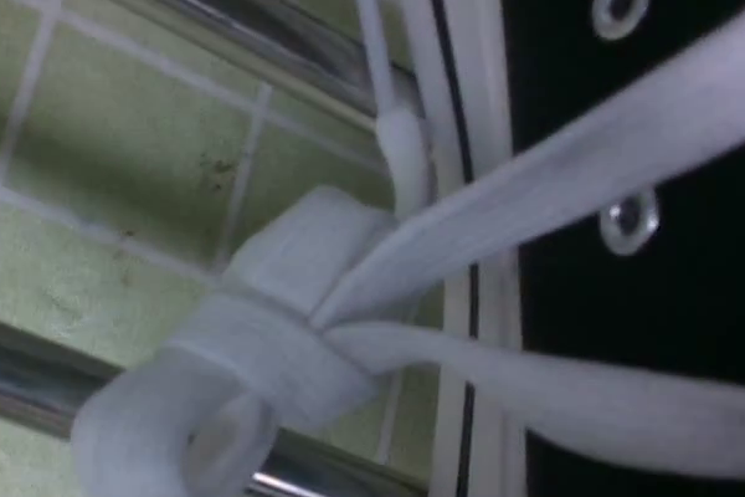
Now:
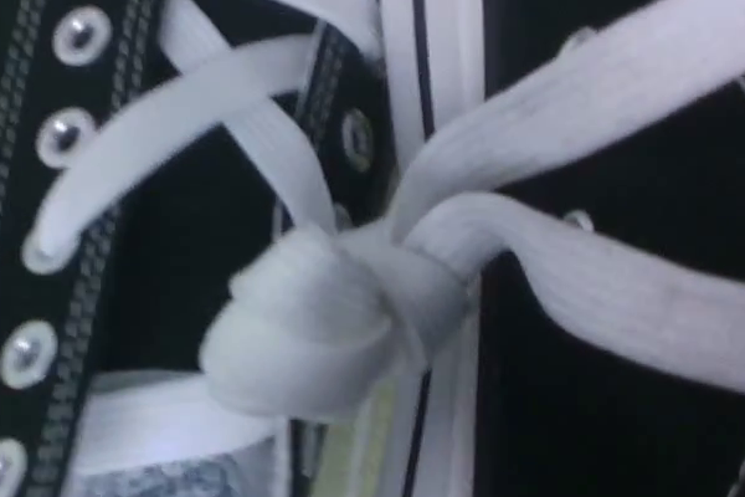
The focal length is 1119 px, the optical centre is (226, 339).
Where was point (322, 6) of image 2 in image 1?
out of view
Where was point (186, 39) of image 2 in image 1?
out of view
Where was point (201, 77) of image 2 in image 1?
out of view
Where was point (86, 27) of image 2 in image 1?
out of view
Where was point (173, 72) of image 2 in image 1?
out of view
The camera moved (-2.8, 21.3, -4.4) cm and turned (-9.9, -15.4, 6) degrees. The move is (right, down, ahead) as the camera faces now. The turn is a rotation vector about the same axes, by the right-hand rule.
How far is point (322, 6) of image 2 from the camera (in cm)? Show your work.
Match in image 1: out of view, so can't triangulate
Depth ~ 18.1 cm
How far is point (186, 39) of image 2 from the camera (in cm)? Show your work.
Match in image 1: out of view, so can't triangulate
Depth ~ 17.4 cm
